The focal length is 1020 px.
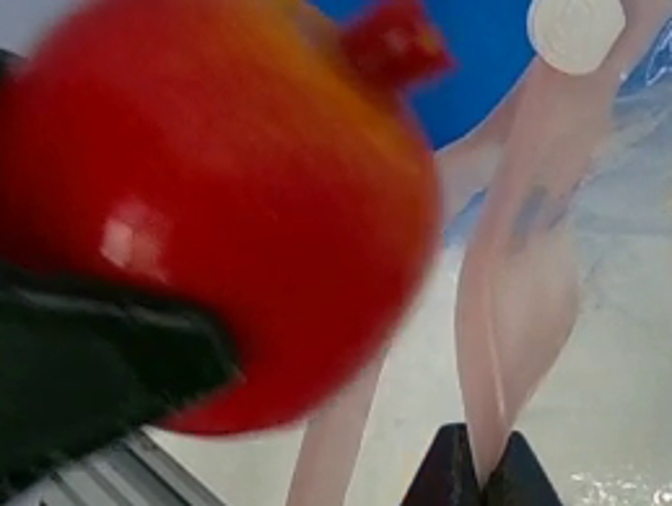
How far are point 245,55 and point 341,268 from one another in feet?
0.107

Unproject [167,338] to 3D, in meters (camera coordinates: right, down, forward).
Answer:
(-0.022, 0.012, 0.141)

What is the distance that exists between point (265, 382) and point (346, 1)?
15.33 inches

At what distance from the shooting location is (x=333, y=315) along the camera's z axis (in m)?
0.151

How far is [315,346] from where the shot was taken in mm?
152

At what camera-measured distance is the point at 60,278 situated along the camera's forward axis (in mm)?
141

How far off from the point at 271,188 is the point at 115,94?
0.077ft

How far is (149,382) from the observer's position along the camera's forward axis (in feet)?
0.473

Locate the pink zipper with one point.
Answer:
[528,242]

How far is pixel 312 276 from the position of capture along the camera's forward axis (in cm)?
14.8

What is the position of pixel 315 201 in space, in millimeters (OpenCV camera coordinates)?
(-3, -7, 146)

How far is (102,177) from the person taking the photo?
0.141m

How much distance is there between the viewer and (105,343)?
0.459ft

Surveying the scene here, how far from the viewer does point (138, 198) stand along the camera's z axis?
140mm
